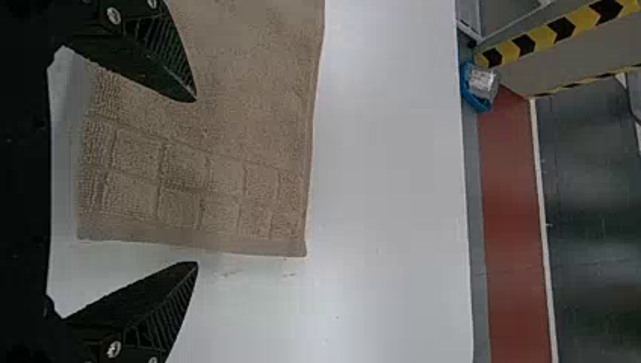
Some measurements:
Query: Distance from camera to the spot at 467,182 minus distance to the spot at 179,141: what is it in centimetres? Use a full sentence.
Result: The range offset of the spot at 467,182 beyond the spot at 179,141 is 173.7 centimeters.
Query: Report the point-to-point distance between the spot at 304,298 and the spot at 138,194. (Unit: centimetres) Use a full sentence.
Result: Measured in 3D, the distance from the spot at 304,298 to the spot at 138,194 is 15.4 centimeters.
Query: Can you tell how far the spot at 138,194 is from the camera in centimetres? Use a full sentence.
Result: The depth of the spot at 138,194 is 20.6 centimeters.
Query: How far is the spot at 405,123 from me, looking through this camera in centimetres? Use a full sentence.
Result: Looking through the camera, the spot at 405,123 is about 39.0 centimeters away.
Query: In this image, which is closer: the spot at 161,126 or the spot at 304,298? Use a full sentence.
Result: Between the spot at 161,126 and the spot at 304,298, the one that comes first in depth is the spot at 161,126.
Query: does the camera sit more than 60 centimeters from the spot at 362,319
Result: no
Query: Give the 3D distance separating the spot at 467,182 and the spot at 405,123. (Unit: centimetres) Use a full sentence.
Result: The real-world distance between the spot at 467,182 and the spot at 405,123 is approximately 174.8 centimeters.
